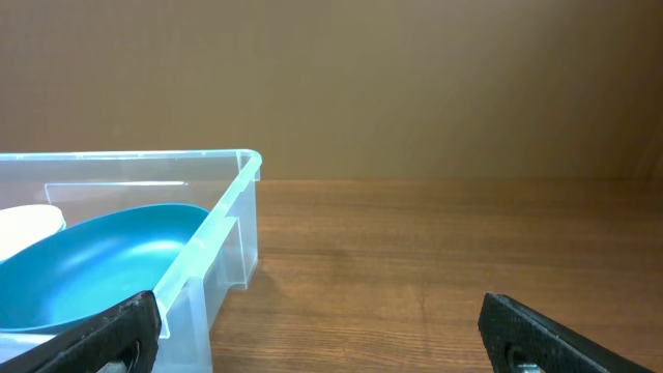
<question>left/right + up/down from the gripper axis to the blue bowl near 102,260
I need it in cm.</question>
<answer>The sideways and vertical offset from the gripper's axis to the blue bowl near 102,260 is 26cm left and 16cm down.</answer>
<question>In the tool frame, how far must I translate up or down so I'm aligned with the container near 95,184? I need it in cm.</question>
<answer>The up/down move of the end effector in its own frame that lines it up with the container near 95,184 is 10cm down.</answer>
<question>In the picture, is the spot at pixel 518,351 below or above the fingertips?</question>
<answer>In the picture, the spot at pixel 518,351 is below the fingertips.</answer>
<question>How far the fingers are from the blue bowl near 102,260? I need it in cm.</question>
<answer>Measured from the fingertips, the blue bowl near 102,260 is 38cm away.</answer>
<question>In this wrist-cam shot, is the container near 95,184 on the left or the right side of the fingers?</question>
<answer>From the hand's current position, the container near 95,184 is to the left.</answer>
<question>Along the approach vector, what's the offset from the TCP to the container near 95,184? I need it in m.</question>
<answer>The gripper's remaining advance to be level with the container near 95,184 is 0.31m.</answer>
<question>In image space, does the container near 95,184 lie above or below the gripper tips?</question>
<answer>In the picture, the container near 95,184 is above the gripper tips.</answer>
